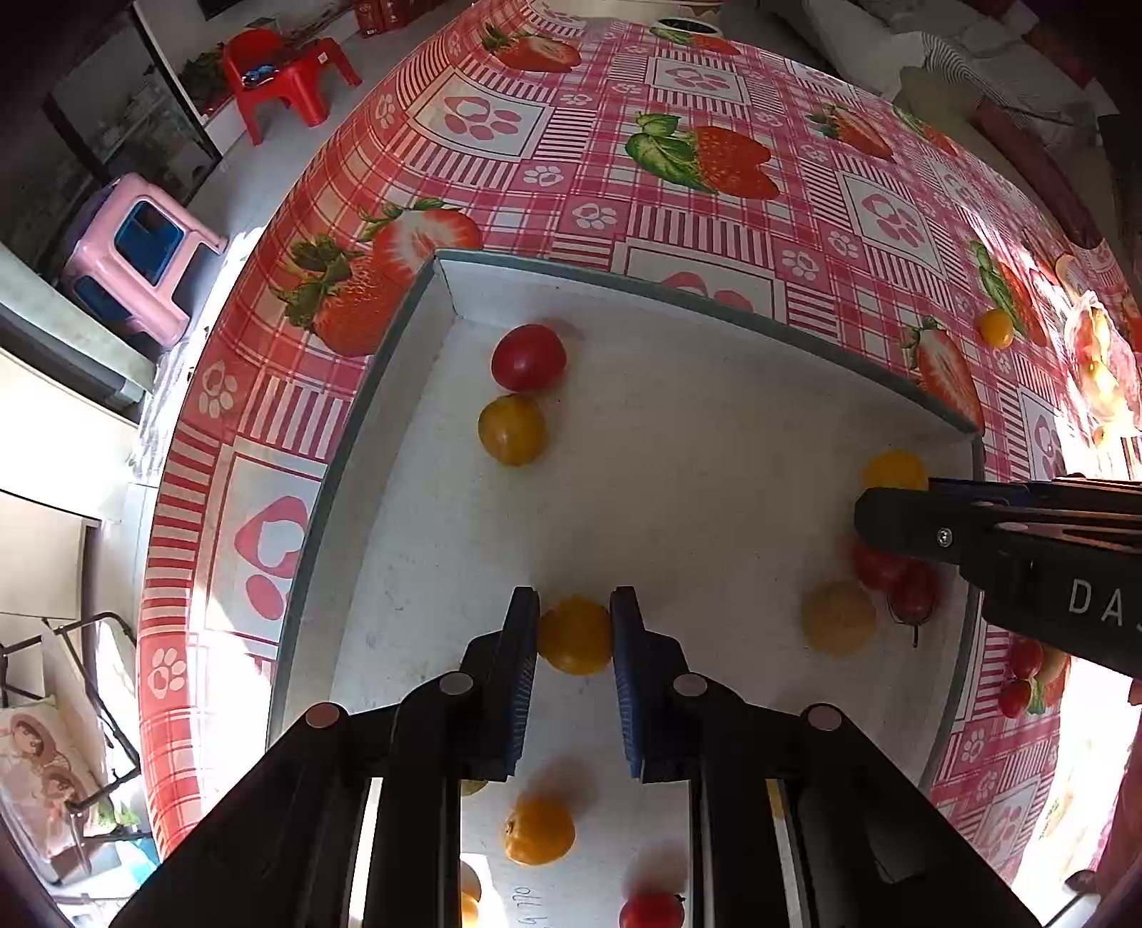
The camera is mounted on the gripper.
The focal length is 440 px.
- If the orange tomato located at (513,430) stays put and the pale round fruit located at (839,613) is nudged sideways toward it, is the pale round fruit located at (839,613) nudged left or right?
[A] right
[B] left
- [B] left
- If a robot that mixes up left and right were told to grab the one on the left in this view, which of the pale round fruit located at (839,613) or the orange tomato located at (513,430) would it grab?
[A] the pale round fruit
[B] the orange tomato
- [A] the pale round fruit
